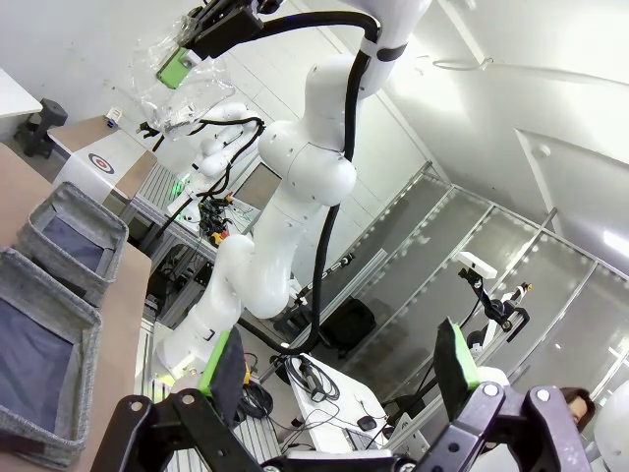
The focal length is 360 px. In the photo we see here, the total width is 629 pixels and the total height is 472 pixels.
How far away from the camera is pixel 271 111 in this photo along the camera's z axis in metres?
3.34

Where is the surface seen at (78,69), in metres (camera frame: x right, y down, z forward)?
(-2.270, -1.633, 2.531)

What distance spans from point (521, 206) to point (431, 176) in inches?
51.40

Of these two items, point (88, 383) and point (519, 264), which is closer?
point (88, 383)

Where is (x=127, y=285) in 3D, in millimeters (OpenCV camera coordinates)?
(-459, 103, 768)

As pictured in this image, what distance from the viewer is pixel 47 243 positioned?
1.667 ft

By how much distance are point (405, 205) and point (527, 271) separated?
1.86 metres

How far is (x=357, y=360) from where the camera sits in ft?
10.85

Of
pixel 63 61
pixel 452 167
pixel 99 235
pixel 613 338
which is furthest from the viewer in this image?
pixel 452 167

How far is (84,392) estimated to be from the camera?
0.37 meters

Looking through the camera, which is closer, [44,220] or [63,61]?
[44,220]

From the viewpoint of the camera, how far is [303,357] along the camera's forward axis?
1.28m

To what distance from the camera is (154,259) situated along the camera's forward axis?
1834mm

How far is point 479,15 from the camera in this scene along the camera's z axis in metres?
1.64

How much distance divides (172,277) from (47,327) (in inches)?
80.31

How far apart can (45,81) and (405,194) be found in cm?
418.2

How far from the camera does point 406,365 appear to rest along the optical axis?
2912 millimetres

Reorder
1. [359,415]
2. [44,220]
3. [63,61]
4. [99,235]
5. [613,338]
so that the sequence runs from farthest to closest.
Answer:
[63,61], [613,338], [359,415], [99,235], [44,220]

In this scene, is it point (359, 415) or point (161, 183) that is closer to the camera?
point (359, 415)

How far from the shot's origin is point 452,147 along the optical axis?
10.935 ft

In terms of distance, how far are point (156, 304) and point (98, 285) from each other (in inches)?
64.23

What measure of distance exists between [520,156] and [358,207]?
202.9 centimetres

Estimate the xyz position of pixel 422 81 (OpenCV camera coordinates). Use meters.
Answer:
(0.891, -1.394, 2.785)
